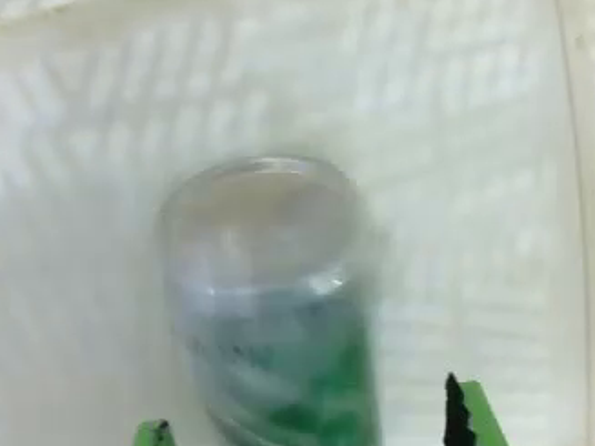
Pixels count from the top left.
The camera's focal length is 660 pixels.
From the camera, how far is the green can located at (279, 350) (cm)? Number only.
19.2
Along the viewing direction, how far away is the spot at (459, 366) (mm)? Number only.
249
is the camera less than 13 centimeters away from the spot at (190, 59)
nope
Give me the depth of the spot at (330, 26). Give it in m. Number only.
0.217
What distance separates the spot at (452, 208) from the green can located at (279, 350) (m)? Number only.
0.088
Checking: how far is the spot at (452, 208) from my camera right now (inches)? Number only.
9.3
